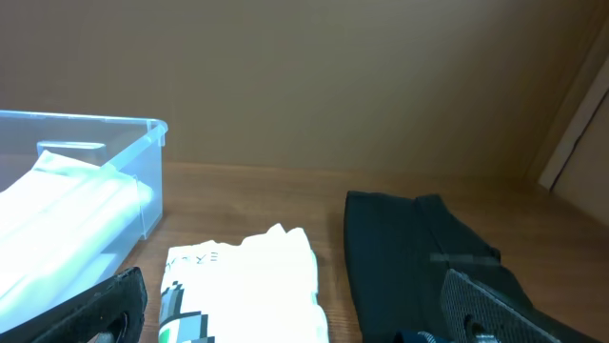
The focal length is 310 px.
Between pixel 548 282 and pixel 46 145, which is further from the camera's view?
pixel 46 145

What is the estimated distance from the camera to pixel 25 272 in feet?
0.659

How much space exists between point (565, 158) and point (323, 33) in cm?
55.3

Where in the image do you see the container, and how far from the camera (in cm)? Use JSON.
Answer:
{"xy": [143, 181], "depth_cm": 36.6}

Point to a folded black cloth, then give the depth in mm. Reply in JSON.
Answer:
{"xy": [409, 257], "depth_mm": 341}

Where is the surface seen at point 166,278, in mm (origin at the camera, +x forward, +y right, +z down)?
(316, -140, 112)

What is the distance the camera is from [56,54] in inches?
20.91

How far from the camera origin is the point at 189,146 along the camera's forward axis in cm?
61.3

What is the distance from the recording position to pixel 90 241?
0.914ft

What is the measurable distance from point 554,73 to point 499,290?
19.42 inches

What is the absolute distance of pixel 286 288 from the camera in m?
0.303

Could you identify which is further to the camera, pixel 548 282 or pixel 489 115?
pixel 489 115

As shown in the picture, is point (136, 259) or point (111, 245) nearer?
point (111, 245)

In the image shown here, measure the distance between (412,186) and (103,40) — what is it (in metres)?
0.614

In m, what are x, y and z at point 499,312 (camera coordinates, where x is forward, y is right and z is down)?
(0.070, 0.045, 0.032)

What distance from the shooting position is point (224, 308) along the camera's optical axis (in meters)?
0.270

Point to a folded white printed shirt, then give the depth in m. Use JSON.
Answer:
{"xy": [246, 285], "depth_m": 0.300}

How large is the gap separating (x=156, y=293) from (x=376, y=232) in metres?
0.256

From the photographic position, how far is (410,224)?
0.393m

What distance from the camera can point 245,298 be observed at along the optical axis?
28.4cm
